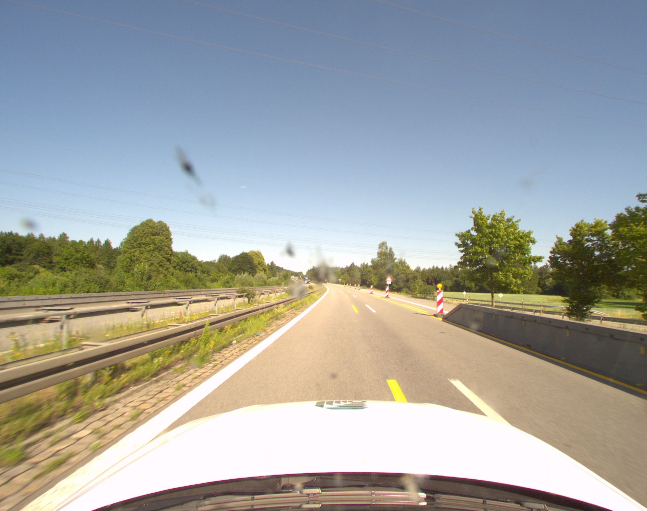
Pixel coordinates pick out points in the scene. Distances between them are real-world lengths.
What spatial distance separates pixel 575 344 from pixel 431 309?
1102cm

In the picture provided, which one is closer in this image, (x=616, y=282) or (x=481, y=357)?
(x=481, y=357)

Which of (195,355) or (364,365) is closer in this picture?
(364,365)

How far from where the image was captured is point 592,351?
5051 millimetres

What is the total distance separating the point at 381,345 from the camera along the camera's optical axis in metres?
7.31

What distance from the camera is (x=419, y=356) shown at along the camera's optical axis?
6023 millimetres

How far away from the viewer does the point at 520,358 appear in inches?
223

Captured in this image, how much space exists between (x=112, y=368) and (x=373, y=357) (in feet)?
14.3

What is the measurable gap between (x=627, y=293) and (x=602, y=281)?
1.17 meters

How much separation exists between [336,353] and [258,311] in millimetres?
5377

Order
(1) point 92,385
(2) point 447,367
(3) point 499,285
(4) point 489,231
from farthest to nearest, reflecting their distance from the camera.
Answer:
1. (3) point 499,285
2. (4) point 489,231
3. (2) point 447,367
4. (1) point 92,385

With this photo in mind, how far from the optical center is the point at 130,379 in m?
4.57

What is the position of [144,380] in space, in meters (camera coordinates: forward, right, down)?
(4.72, -2.71, 1.89)

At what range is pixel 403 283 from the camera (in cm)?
5283

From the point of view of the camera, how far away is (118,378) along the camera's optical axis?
436 cm

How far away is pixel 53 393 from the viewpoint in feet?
11.6

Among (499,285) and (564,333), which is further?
(499,285)

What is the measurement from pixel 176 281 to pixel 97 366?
34.5 m

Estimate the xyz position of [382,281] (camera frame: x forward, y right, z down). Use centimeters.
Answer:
(6861, 1329, 574)

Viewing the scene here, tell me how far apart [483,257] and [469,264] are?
1720 mm

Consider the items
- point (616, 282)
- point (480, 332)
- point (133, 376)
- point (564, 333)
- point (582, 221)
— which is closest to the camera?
point (133, 376)

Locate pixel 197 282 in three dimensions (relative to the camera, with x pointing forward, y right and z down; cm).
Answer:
(4032, -1593, 349)

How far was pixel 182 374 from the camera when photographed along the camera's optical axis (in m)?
5.24
